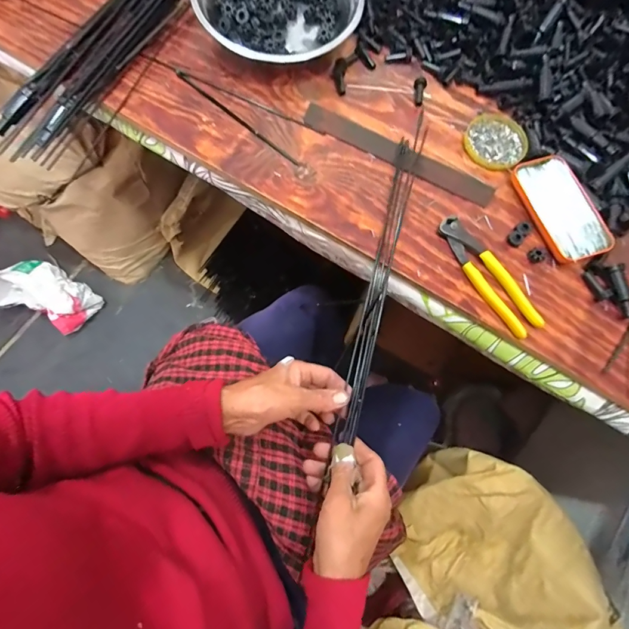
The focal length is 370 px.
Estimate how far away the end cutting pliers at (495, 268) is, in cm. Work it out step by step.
Edge pixels: (447, 217), (534, 327)
Actual span across the line of sight: about 16.9 cm
Apparent span = sqrt((534 - 447)^2 + (327 - 217)^2) = 140 px
Depth = focal length * actual span / apparent span = 370 * 16.9 / 140 = 44.7 cm
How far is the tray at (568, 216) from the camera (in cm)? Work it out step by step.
Edge pixels: (531, 160), (590, 257)
Actual span across the line of sight: about 14.7 cm
Apparent span = sqrt((590 - 531)^2 + (257 - 160)^2) = 114 px
Depth = focal length * actual span / apparent span = 370 * 14.7 / 114 = 47.7 cm
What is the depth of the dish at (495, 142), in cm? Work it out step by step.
Edge pixels: (462, 142), (528, 141)
Actual span across the line of sight: about 9.0 cm
Apparent span = sqrt((528 - 462)^2 + (142 - 141)^2) = 66 px
Depth = focal length * actual span / apparent span = 370 * 9.0 / 66 = 50.5 cm
